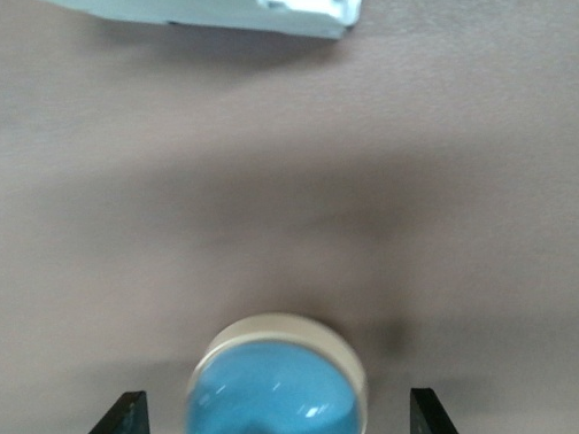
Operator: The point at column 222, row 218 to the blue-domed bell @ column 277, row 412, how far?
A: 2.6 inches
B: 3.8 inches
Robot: A
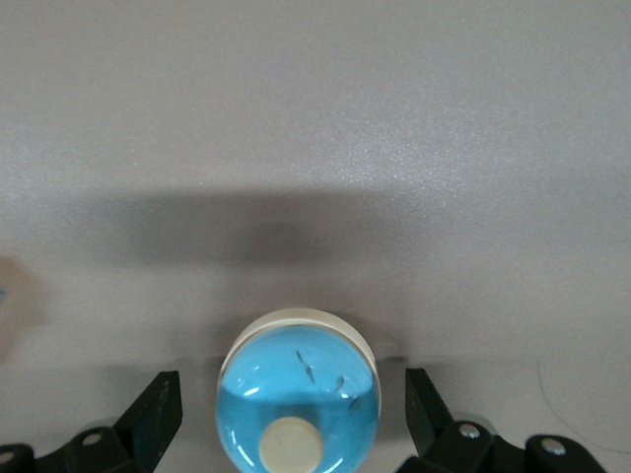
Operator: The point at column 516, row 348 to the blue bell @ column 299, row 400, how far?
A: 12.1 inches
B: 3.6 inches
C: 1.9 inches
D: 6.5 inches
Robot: B
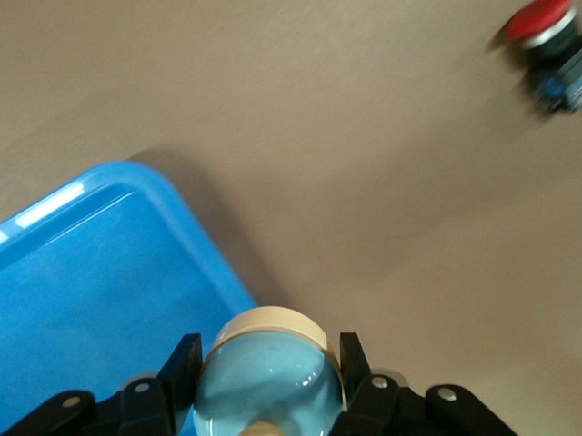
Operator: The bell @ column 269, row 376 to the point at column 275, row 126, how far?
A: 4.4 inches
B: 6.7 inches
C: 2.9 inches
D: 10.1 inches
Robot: B
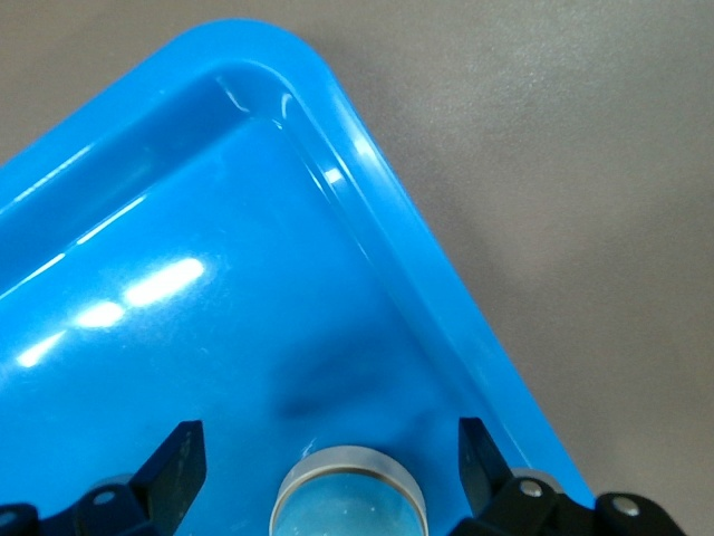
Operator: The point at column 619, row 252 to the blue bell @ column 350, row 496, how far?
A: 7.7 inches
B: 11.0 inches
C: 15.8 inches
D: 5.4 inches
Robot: D
